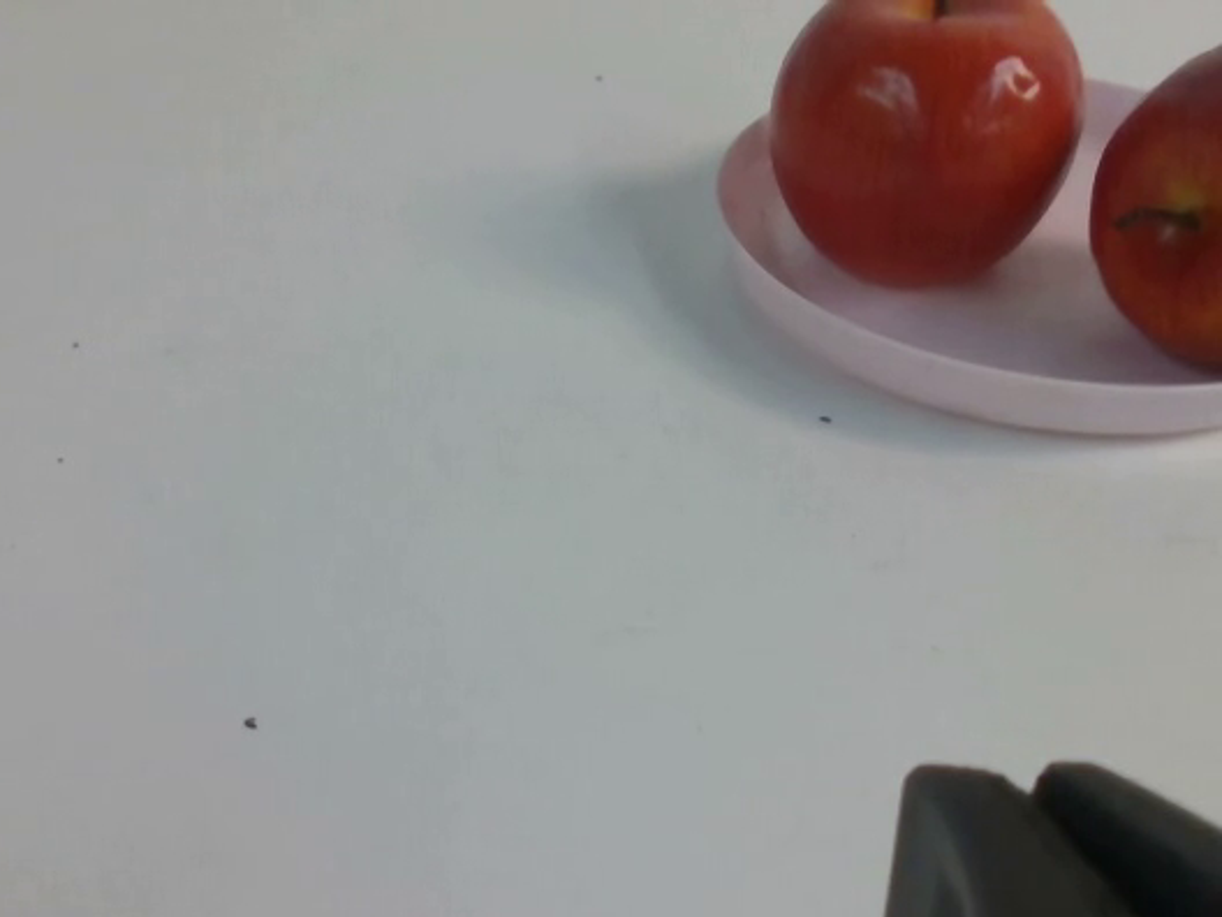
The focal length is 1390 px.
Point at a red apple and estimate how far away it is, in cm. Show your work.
Pixel: (1158, 184)
Opposite edges: (1156, 89), (1156, 341)
Apparent span = 341 - 89 = 252 px
Real span: about 6.0 cm
Distance from the camera = focal length * real span / apparent span = 1390 * 6.0 / 252 = 33.1 cm
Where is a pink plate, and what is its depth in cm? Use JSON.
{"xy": [1028, 348], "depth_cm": 37.1}
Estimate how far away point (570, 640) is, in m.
0.298
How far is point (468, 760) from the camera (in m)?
0.274
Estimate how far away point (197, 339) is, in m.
0.393
